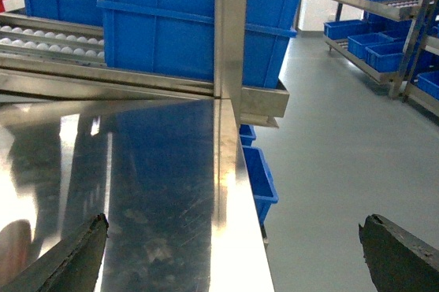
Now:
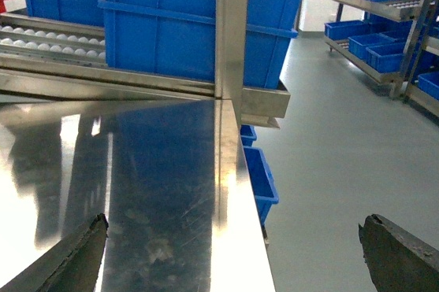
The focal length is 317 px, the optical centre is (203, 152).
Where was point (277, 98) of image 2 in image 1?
[277, 98]
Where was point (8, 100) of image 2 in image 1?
[7, 100]
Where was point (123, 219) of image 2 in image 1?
[122, 219]
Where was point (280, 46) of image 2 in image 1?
[280, 45]
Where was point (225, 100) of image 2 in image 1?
[224, 99]
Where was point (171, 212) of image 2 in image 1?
[170, 211]
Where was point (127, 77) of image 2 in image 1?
[126, 77]
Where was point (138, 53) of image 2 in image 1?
[137, 52]
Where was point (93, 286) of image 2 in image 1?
on the gripper
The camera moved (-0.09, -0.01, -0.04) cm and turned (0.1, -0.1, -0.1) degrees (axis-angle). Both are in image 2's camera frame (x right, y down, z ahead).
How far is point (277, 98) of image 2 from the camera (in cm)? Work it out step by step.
Same point in image 1: (277, 98)
Lens distortion: small
Without the rotation = (277, 98) rotated by (-0.1, 0.1, 0.1) degrees = (278, 99)
Disparity in x = 278 − 277 = 1 px, too small to triangulate
Estimated depth ≈ 81.8 cm
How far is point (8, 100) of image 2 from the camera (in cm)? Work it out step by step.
Same point in image 1: (7, 100)
Lens distortion: small
Without the rotation = (7, 100) rotated by (-0.1, 0.1, 0.1) degrees = (8, 100)
Disparity in x = 8 − 8 = 0 px, too small to triangulate
Estimated depth ≈ 79.1 cm
